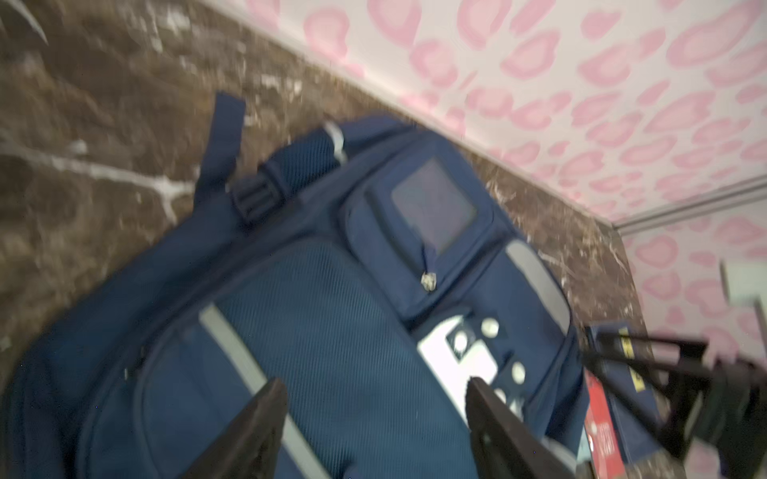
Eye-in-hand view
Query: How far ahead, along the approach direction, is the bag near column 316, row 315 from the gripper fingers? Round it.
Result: 8 centimetres
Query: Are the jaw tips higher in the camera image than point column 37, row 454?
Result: yes
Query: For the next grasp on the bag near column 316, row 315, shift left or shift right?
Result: left
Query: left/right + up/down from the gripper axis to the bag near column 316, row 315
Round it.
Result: left 4 centimetres; down 4 centimetres
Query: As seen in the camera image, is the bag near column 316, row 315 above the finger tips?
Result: yes
